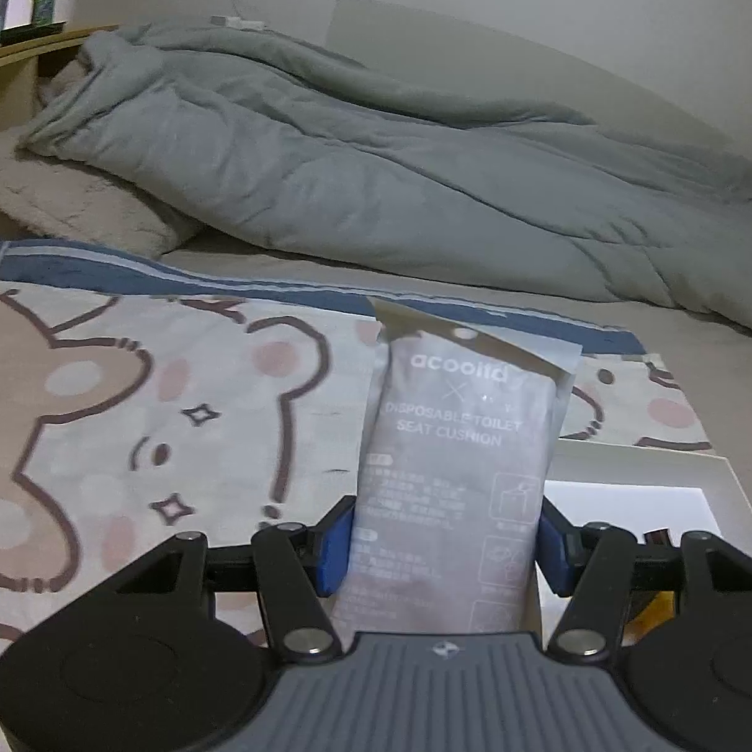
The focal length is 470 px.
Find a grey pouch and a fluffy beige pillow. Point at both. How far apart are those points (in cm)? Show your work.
Grey pouch: at (468, 409), depth ≈ 13.6 cm
Fluffy beige pillow: at (71, 204), depth ≈ 40.5 cm
Difference in the image plane ≈ 54.0 cm
Depth difference = 40.5 − 13.6 = 26.9 cm
Total distance = √(difference in the image plane² + depth difference²) = √(54.0² + 26.9²) = 60.3 cm
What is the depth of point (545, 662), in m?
0.057
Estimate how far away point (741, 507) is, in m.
0.406
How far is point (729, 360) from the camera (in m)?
0.752
